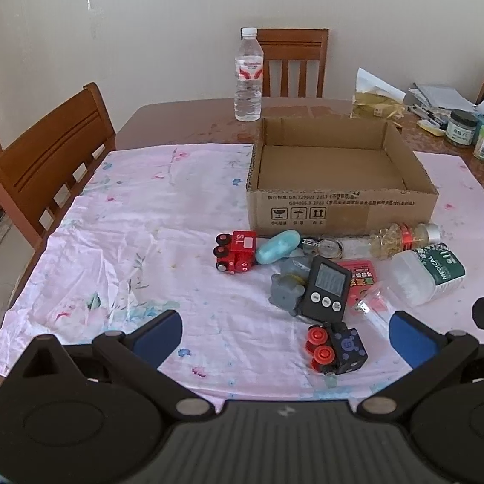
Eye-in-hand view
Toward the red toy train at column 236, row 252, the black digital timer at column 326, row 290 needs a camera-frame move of 4.0 inches to the left, 1.5 inches up and 1.5 inches forward.
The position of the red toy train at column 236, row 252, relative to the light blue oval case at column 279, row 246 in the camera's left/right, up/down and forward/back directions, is 2.0 inches to the left, 0.3 inches down and 0.3 inches forward.
